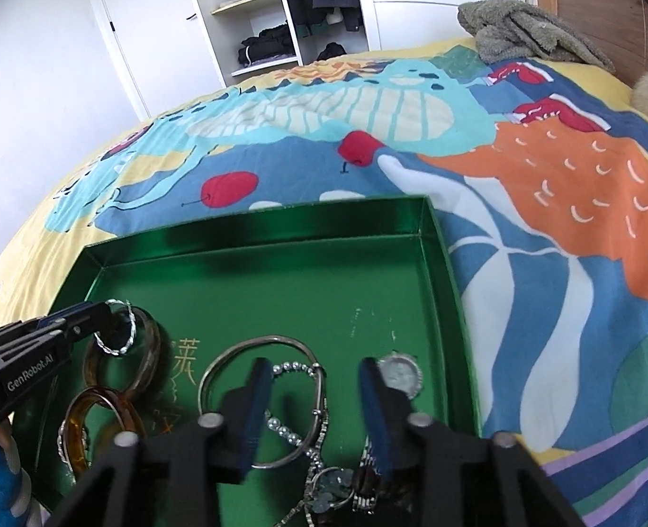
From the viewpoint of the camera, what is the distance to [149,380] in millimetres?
139

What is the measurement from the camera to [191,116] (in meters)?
0.534

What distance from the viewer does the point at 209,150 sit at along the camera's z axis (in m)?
0.342

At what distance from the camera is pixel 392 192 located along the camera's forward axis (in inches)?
8.02

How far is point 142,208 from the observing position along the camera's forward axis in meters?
0.284

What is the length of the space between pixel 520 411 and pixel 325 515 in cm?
9.7

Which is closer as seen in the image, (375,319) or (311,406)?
(311,406)

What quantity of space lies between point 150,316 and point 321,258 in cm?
12.2

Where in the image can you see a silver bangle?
[266, 340]

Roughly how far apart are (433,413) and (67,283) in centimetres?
29.6

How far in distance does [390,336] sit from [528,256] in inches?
3.53

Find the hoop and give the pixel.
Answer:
(122, 331)

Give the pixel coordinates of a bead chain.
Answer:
(294, 366)

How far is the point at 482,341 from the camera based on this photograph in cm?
11.0

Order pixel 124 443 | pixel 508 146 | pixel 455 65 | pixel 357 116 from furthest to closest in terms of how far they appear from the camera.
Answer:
pixel 455 65 → pixel 357 116 → pixel 508 146 → pixel 124 443

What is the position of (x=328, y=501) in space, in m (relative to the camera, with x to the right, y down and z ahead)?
(0.003, 0.097, 0.090)

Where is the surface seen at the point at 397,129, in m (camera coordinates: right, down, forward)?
(0.078, -0.143, 0.279)

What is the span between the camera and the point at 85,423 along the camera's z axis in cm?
12.5

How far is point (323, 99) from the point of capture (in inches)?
15.44

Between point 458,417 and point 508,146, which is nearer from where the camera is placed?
point 458,417
